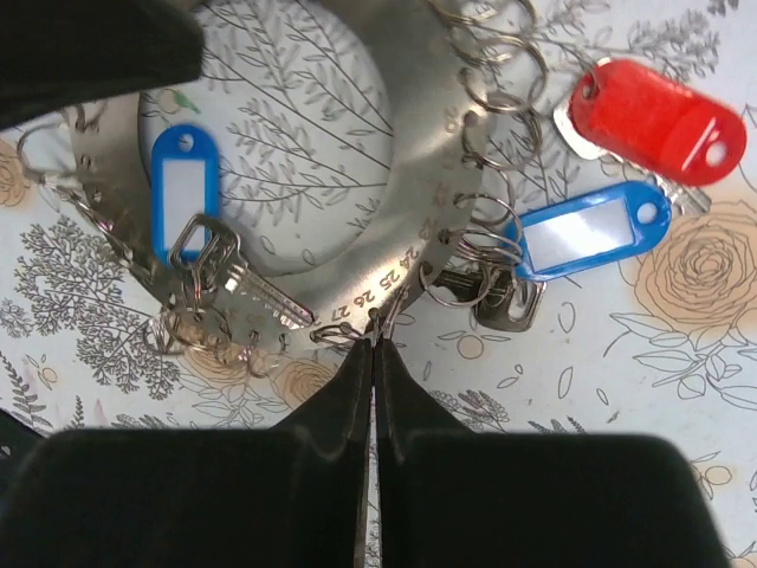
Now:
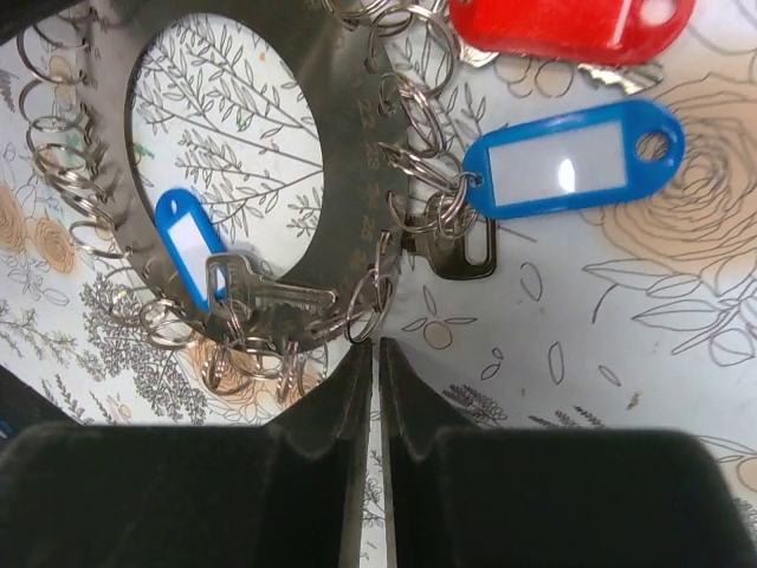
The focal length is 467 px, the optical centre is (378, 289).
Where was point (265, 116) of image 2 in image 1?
[360, 115]
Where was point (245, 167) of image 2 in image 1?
[317, 156]
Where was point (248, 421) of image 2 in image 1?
[230, 401]
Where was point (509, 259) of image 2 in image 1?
[554, 296]
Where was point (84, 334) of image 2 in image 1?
[12, 281]
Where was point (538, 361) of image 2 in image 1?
[551, 379]
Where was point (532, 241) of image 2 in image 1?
[578, 287]
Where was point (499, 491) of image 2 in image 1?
on the gripper
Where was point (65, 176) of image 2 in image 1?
hidden
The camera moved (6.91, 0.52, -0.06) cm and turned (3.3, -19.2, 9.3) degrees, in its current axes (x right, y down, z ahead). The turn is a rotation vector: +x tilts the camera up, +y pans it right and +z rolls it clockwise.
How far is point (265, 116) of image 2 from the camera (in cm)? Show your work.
Match in image 1: (360, 115)
Lens distortion: small
Without the rotation = (360, 115) rotated by (-3.3, 19.2, -9.3) degrees = (492, 132)
Disparity in x = 492 - 265 = 227 px
Pixels from centre = 492 - 378 = 114 px
Depth = (focal length · move right - pixels from centre · move ahead) / disparity = (467 · 6.91 - 114 · (-0.06)) / 227 = (3226.97 - (-6.84)) / 227 = 3233.81 / 227 = 14.2 cm
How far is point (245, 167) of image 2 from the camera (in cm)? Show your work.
Match in image 1: (317, 156)
Lens distortion: small
Without the rotation = (317, 156) rotated by (-3.3, 19.2, -9.3) degrees = (456, 183)
Disparity in x = 456 - 245 = 211 px
Pixels from centre = 456 - 378 = 78 px
Depth = (focal length · move right - pixels from centre · move ahead) / disparity = (467 · 6.91 - 78 · (-0.06)) / 211 = (3226.97 - (-4.68)) / 211 = 3231.65 / 211 = 15.3 cm
